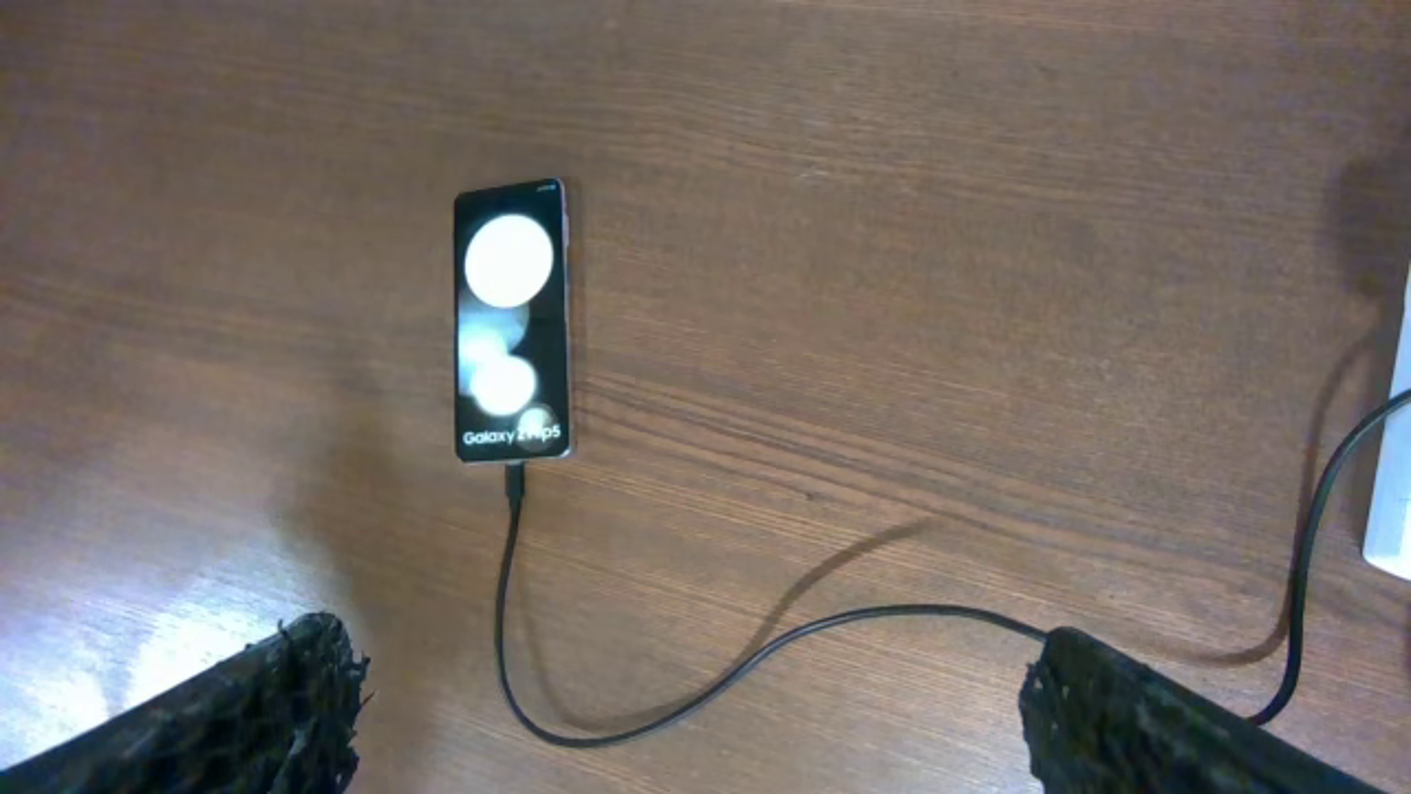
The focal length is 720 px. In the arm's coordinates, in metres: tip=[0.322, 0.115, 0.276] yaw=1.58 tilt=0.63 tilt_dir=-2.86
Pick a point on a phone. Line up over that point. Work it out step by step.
Phone: at (512, 219)
Going straight down, the gripper lands at: (806, 555)
Error right in the picture ≈ -0.169 m
Error up in the picture ≈ 0.192 m
Picture right, in the arm's axes = (cos(yaw), sin(yaw)) = (cos(1.58), sin(1.58)) = (-0.009, 1.000)
Picture up, in the arm's axes = (-sin(yaw), cos(yaw)) = (-1.000, -0.009)
Move = error right × picture right + error up × picture up = -0.169 × (-0.009, 1.000) + 0.192 × (-1.000, -0.009) = (-0.190, -0.171) m
New position = tip + move = (0.322, 0.115) + (-0.190, -0.171) = (0.132, -0.056) m
Length of the move = √((-0.190)² + (-0.171)²) = 0.256 m
Lined up to begin with (within 0.02 m)? 0.256 ≥ 0.02, so no
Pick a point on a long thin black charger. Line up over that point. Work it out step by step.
Long thin black charger: at (942, 609)
Going straight down, the gripper lands at: (806, 555)
Error right in the picture ≈ 0.067 m
Error up in the picture ≈ -0.026 m
Picture right, in the arm's axes = (cos(yaw), sin(yaw)) = (cos(1.58), sin(1.58)) = (-0.009, 1.000)
Picture up, in the arm's axes = (-sin(yaw), cos(yaw)) = (-1.000, -0.009)
Move = error right × picture right + error up × picture up = 0.067 × (-0.009, 1.000) + (-0.026) × (-1.000, -0.009) = (0.025, 0.067) m
New position = tip + move = (0.322, 0.115) + (0.025, 0.067) = (0.347, 0.182) m
Length of the move = √(0.025² + 0.067²) = 0.072 m
Lined up to begin with (within 0.02 m)? 0.072 ≥ 0.02, so no
